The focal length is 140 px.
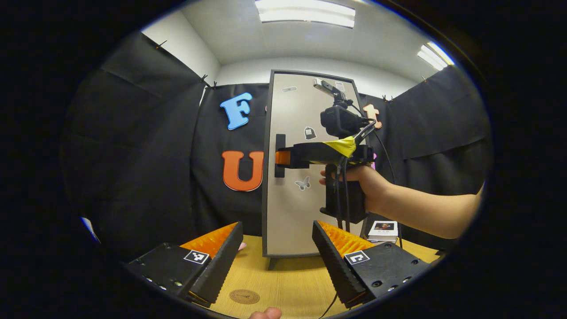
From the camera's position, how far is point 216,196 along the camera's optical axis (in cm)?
86.0

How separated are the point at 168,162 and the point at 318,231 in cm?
93.1

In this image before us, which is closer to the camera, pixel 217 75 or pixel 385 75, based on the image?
pixel 385 75

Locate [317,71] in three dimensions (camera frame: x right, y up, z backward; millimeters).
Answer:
(443, 1297, -1432)

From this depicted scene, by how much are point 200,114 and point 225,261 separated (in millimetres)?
1171

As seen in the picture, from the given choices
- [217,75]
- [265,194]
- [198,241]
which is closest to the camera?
[198,241]

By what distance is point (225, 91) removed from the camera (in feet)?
3.336

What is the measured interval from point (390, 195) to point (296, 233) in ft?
1.161

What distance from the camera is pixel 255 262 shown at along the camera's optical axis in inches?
18.53

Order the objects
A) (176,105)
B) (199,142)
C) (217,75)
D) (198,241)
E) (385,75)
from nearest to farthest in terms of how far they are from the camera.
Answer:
(198,241) → (176,105) → (199,142) → (385,75) → (217,75)

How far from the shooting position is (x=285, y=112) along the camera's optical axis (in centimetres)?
46.2

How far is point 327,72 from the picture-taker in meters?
1.398

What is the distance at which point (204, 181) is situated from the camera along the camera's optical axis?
86.8 centimetres

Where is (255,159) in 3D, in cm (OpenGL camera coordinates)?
(-17.3, 1.3, -90.3)

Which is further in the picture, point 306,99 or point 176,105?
point 176,105

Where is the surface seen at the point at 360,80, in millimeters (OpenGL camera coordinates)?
(953, 1117, -1266)

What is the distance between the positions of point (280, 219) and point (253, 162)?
1.826 ft

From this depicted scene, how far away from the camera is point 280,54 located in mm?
1481

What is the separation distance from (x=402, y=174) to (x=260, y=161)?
116.9cm

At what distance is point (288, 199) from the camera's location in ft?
1.389

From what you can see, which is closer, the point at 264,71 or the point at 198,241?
the point at 198,241

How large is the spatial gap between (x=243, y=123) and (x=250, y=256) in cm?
95.6

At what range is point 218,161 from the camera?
908 millimetres
